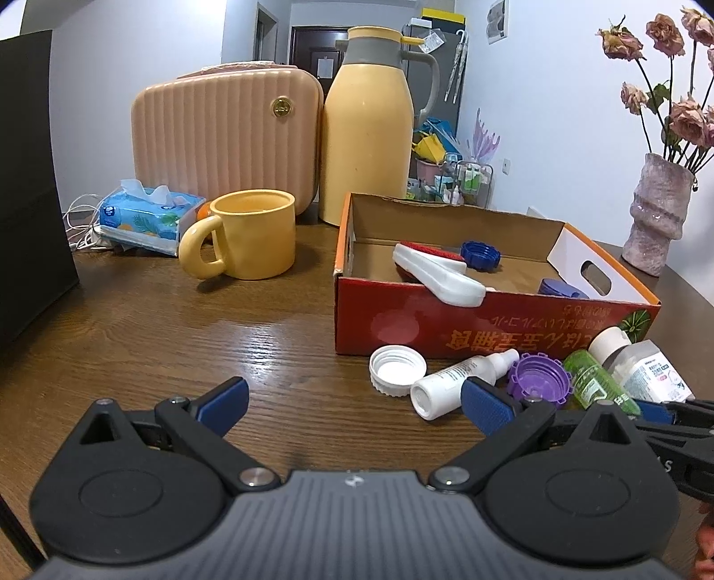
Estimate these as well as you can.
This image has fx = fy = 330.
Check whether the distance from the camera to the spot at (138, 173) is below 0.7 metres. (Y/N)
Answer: Y
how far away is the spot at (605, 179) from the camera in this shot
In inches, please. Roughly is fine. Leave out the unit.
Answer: 34
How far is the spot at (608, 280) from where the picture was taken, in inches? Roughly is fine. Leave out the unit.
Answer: 13
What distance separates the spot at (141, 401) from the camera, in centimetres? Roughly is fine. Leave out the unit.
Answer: 20
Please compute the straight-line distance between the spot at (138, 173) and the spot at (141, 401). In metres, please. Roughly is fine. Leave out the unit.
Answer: 0.40
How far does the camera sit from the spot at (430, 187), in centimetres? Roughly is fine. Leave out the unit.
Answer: 238
